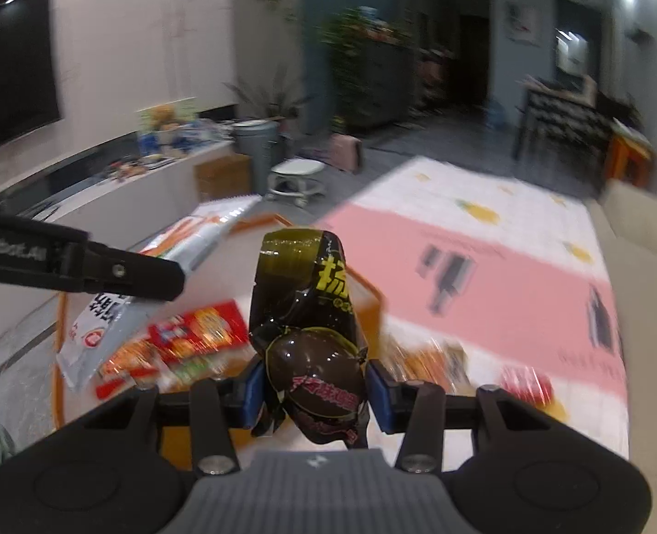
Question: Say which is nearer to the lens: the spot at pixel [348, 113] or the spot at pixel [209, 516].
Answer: The spot at pixel [209, 516]

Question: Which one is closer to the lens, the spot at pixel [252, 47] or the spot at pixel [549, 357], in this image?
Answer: The spot at pixel [549, 357]

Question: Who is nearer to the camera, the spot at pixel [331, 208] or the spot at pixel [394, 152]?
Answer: The spot at pixel [331, 208]

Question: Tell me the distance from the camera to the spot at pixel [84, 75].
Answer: 1.09 m

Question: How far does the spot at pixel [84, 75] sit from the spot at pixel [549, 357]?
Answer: 1.86 m

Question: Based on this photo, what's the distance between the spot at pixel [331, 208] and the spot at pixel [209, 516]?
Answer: 1.67 m

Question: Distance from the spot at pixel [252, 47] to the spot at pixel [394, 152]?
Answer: 1.36 m

